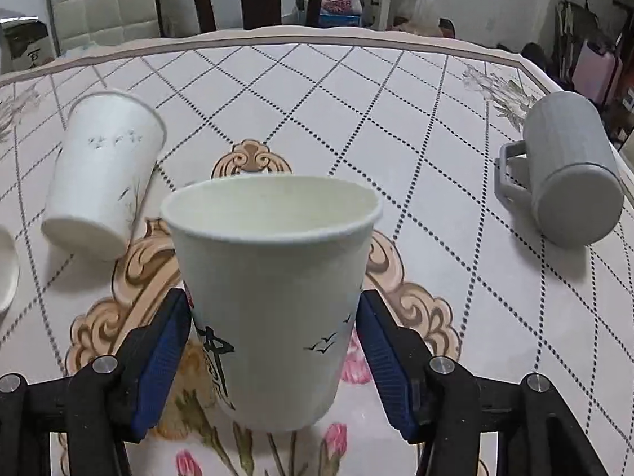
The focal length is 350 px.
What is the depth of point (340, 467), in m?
0.123
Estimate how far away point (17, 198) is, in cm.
23.0
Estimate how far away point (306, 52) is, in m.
0.376
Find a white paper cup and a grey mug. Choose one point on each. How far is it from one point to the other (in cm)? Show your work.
White paper cup: pixel (273, 252), depth: about 7.9 cm
Grey mug: pixel (564, 209), depth: about 17.7 cm
Gap across the image: about 20.3 cm
Depth gap = 17.7 - 7.9 = 9.8 cm
Total distance = sqrt(gap across the image^2 + depth gap^2) = sqrt(20.3^2 + 9.8^2) = 22.5 cm
